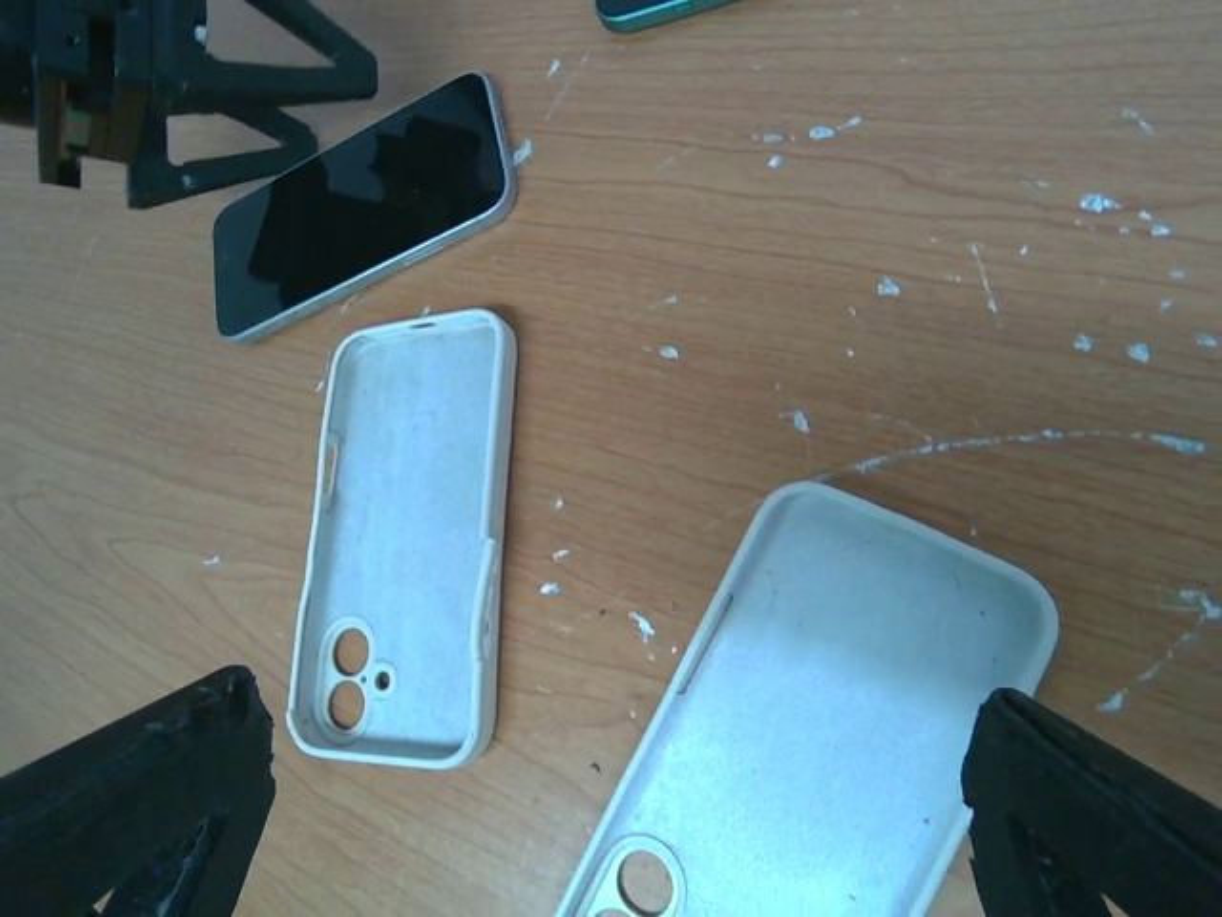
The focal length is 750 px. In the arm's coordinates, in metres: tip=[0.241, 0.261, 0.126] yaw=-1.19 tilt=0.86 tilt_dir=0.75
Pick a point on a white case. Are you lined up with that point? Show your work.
White case: at (417, 415)
Going straight down, the gripper lands at: (794, 698)
Gap right in the picture ≈ -0.128 m
Gap up in the picture ≈ 0.097 m
Picture right, in the arm's axes = (cos(yaw), sin(yaw)) = (cos(-1.19), sin(-1.19)) = (0.372, -0.928)
Picture up, in the arm's axes = (-sin(yaw), cos(yaw)) = (0.928, 0.372)
Move = gap right * picture right + gap up * picture up = -0.128 * (0.372, -0.928) + 0.097 * (0.928, 0.372) = (0.042, 0.155) m
Goal = tip + move = (0.241, 0.261) + (0.042, 0.155) = (0.283, 0.416) m
Length of the move = sqrt(0.042^2 + 0.155^2) = 0.161 m
Lined up (within 0.02 m)? 0.161 >= 0.02, so no
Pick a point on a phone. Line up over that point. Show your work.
Phone: at (422, 180)
Going straight down, the gripper lands at: (794, 698)
Gap right in the picture ≈ -0.130 m
Gap up in the picture ≈ 0.194 m
Picture right, in the arm's axes = (cos(yaw), sin(yaw)) = (cos(-1.19), sin(-1.19)) = (0.372, -0.928)
Picture up, in the arm's axes = (-sin(yaw), cos(yaw)) = (0.928, 0.372)
Move = gap right * picture right + gap up * picture up = -0.130 * (0.372, -0.928) + 0.194 * (0.928, 0.372) = (0.132, 0.193) m
Goal = tip + move = (0.241, 0.261) + (0.132, 0.193) = (0.373, 0.454) m
Length of the move = sqrt(0.132^2 + 0.193^2) = 0.234 m
Lined up to begin with (within 0.02 m)? 0.234 >= 0.02, so no
